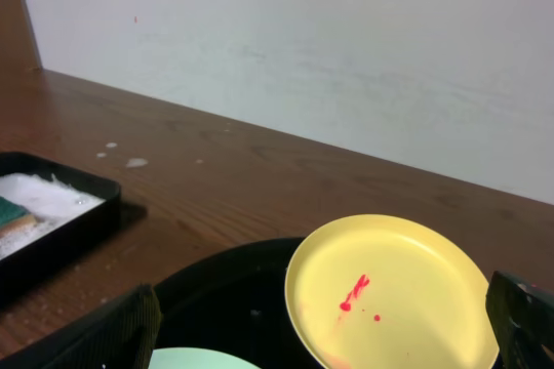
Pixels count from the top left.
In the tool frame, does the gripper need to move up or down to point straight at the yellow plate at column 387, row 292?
To aim directly at the yellow plate at column 387, row 292, the end effector must shift, in its own frame, down.
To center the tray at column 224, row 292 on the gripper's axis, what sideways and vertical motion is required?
To center the tray at column 224, row 292 on the tool axis, the gripper moves 8.2cm to the left and 14.6cm down.
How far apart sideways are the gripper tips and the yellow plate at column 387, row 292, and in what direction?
With respect to the gripper tips, the lateral displacement of the yellow plate at column 387, row 292 is 6.8cm to the right.
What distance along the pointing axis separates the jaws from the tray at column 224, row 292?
Only counting the approach direction, the tray at column 224, row 292 is forward of the fingertip plane by 16.2cm.
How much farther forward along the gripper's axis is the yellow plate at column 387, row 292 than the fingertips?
The remaining forward travel before the fingers are even with the yellow plate at column 387, row 292 is 16.8cm.
